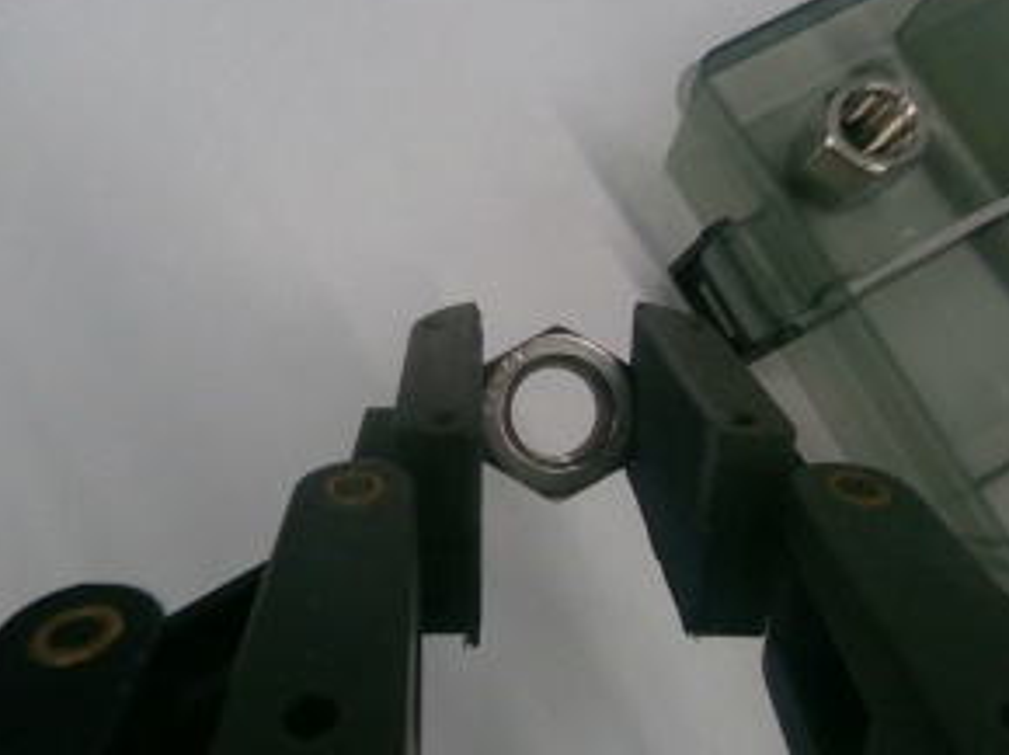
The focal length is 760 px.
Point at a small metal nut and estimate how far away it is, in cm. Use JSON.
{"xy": [864, 137], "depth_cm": 16.4}
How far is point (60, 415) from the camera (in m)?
0.167
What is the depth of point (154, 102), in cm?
18.3
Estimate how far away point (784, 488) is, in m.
0.072
